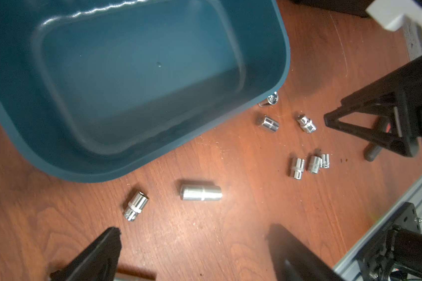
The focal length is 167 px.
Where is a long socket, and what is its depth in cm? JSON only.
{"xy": [201, 192], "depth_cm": 19.1}
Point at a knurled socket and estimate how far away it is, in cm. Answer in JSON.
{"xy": [136, 206], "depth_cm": 16.9}
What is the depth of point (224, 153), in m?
0.221
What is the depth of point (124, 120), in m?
0.177
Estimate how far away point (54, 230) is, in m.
0.157
